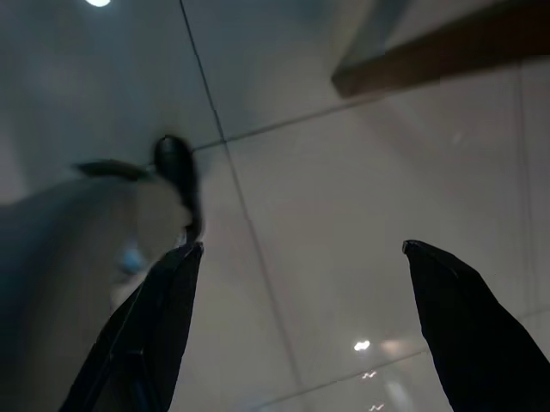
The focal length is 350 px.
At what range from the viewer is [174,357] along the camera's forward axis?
0.084 metres

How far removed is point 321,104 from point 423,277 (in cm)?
58.8

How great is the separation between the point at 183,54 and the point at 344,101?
30.0cm

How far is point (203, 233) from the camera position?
0.645m

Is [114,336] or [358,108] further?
[358,108]

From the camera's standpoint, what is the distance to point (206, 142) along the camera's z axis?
0.622m

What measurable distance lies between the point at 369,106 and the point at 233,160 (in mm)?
280

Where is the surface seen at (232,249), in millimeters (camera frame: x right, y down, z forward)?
(-81, 89, 657)

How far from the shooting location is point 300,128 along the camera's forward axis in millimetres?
650

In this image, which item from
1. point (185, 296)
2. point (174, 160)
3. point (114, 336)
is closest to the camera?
point (114, 336)

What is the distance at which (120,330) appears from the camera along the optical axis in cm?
7.0

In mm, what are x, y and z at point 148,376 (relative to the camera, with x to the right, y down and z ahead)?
(-25, 34, 68)

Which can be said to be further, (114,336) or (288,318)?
(288,318)

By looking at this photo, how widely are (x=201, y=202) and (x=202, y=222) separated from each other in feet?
0.120

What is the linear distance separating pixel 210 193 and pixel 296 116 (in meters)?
0.212

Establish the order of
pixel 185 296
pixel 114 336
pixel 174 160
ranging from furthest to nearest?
pixel 174 160
pixel 185 296
pixel 114 336

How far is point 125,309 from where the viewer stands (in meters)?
0.077

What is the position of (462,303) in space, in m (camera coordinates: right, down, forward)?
(0.043, 0.023, 0.079)

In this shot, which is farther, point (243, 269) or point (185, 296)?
point (243, 269)

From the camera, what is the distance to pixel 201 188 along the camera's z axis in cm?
63.2

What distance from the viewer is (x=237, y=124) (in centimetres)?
63.1

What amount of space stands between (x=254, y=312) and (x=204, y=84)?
1.444ft

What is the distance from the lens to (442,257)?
3.67 inches
